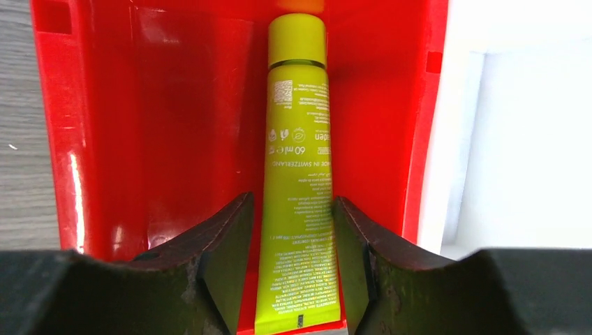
How big is the sideways gap from the hand to the yellow-green tube @ (299, 289), and which way?
Answer: Right by 0.4cm
